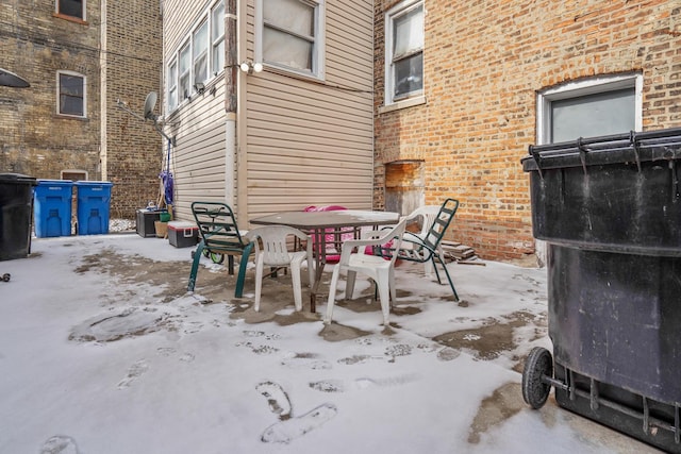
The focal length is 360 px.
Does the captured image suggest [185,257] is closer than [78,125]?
Yes

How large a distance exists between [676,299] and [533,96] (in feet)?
14.7

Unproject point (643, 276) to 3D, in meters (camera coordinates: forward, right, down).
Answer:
(1.20, 1.01, 0.17)

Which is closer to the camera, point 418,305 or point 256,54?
point 418,305

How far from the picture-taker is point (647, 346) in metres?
1.21

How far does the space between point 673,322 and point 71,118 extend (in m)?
14.9

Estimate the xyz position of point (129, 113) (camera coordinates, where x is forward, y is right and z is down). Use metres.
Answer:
(11.77, -6.86, -3.70)

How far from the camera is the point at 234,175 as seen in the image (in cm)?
547

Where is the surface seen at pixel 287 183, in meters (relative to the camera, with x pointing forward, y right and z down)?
(6.05, -0.88, -0.73)

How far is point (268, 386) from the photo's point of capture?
6.10 feet

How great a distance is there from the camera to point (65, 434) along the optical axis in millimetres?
1492

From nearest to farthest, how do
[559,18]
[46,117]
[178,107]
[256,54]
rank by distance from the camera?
[559,18] → [256,54] → [178,107] → [46,117]

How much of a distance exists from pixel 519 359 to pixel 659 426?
0.94 m

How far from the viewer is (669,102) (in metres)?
3.81

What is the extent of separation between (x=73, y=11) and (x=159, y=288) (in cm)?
1297

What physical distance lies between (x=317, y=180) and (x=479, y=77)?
3053 mm

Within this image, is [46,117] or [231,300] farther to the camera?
[46,117]

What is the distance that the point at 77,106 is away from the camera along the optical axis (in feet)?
39.3

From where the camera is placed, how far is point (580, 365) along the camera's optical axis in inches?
54.3

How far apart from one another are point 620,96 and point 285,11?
5032 millimetres

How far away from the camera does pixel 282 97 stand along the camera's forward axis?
5934 mm

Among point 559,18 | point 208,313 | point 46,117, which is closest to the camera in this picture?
point 208,313

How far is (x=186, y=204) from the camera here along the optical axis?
7.77m
